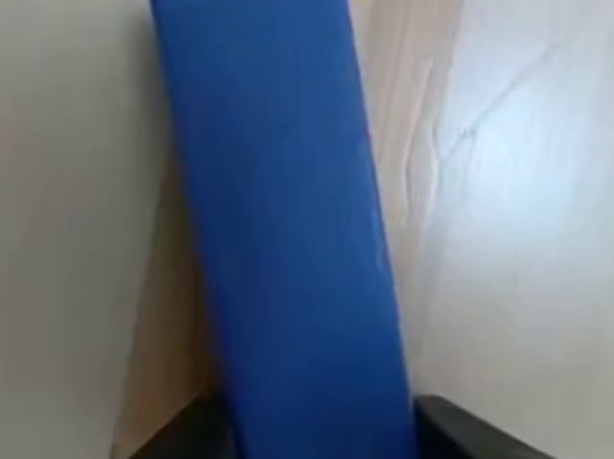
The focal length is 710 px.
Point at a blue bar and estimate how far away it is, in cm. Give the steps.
Pixel: (280, 230)
Endpoints: (197, 252), (380, 222)
Size in the image = √((380 - 197)² + (252 - 222)²) = 185 px
True size ≈ 2.4 cm
Depth = focal length × true size / size in the image = 710 × 2.4 / 185 = 9.2 cm
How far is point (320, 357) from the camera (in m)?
0.094
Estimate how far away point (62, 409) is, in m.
0.109
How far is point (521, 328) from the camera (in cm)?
10.7
